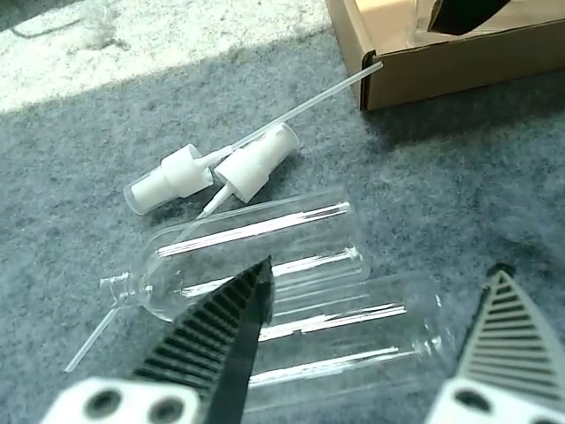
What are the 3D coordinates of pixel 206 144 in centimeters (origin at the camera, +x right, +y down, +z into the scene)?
(-4.2, -3.7, 22.0)

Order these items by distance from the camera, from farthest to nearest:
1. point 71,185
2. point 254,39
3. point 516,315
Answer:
1. point 254,39
2. point 71,185
3. point 516,315

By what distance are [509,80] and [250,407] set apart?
0.662 ft

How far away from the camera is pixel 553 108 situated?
197 mm

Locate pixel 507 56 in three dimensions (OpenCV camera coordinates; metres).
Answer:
(0.104, -0.071, 0.184)

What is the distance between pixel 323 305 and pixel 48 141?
18.8 centimetres

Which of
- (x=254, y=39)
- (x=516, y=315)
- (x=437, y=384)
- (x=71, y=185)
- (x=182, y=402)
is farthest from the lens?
(x=254, y=39)

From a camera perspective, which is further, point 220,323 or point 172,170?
point 172,170

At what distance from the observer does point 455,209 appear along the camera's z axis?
7.30 inches

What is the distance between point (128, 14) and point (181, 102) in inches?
3.49

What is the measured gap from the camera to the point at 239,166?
18.8 cm

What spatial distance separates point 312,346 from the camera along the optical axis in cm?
17.2

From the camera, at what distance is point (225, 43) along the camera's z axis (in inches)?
9.68

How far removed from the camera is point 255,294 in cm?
11.8

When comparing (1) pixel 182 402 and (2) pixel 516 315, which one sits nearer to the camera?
(1) pixel 182 402

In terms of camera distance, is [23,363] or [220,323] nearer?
[220,323]

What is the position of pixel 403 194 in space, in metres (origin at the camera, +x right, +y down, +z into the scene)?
(0.059, -0.008, 0.192)

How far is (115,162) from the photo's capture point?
0.224 m

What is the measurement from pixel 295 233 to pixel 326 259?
19 millimetres

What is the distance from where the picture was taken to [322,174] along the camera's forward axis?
0.663 feet

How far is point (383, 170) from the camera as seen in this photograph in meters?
0.198

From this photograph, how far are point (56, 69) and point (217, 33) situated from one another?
0.108 meters

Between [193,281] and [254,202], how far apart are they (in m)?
0.048
